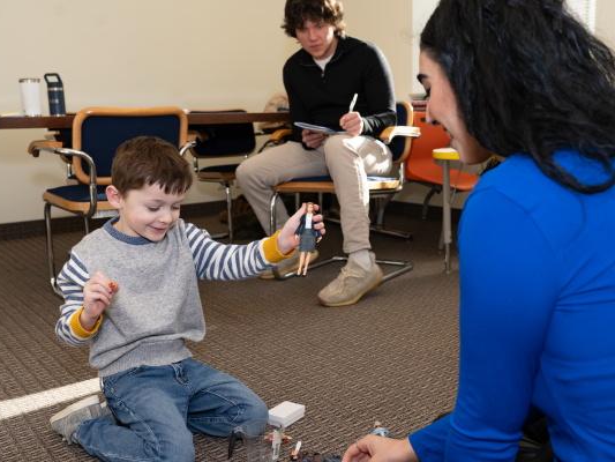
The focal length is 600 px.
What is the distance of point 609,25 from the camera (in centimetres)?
302

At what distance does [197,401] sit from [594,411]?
962 mm

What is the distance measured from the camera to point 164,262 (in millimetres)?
1356

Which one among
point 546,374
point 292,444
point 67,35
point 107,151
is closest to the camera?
point 546,374

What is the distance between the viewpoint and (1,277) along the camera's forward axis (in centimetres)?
290

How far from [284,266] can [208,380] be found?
4.75ft

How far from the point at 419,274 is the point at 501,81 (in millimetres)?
2237

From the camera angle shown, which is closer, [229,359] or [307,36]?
[229,359]

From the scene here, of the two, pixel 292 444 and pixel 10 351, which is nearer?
pixel 292 444

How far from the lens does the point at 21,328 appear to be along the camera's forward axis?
84.8 inches

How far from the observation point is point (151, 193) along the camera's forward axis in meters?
1.27

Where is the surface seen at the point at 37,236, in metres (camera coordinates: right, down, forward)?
(-1.82, 0.03, 4.00)

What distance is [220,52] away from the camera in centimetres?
459

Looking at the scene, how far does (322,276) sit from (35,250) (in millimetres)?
1870

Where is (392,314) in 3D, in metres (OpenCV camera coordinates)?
(0.32, 0.31, 2.23)

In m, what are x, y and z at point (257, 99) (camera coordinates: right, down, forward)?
(-0.40, -1.05, 4.81)

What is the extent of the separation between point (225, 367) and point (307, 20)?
158cm

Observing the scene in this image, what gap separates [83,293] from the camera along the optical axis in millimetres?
1182

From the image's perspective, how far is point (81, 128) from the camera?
7.32 ft

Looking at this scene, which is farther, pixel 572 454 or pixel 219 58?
pixel 219 58

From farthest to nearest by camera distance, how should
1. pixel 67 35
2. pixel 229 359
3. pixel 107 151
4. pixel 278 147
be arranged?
pixel 67 35
pixel 278 147
pixel 107 151
pixel 229 359

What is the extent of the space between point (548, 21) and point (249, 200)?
2.22 m

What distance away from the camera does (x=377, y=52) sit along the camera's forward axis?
2728 mm
